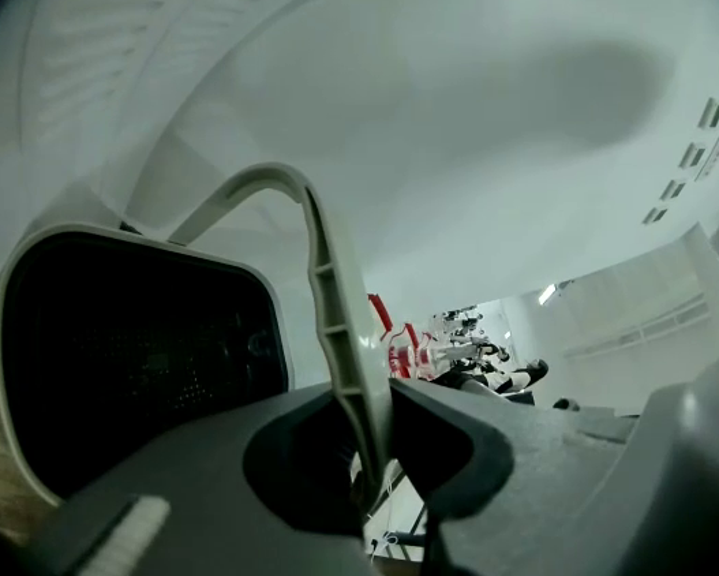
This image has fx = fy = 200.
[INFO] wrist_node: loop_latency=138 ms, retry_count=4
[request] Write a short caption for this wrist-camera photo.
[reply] A robot gripper closes around a pale curved handle beside a dark opening with a light rim, in a bright white room.
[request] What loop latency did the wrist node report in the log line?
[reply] The wrist node reported a loop latency of 138 ms.
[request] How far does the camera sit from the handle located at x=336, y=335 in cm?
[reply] 8.8
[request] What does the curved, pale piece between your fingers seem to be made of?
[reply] It seems to be made of molded plastic.
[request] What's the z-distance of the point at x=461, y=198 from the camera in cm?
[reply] 31.3
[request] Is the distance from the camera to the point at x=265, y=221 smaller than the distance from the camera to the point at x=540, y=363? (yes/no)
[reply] yes
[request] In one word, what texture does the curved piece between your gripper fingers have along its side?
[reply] Ribbed
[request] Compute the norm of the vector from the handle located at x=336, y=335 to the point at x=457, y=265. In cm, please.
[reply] 51.5
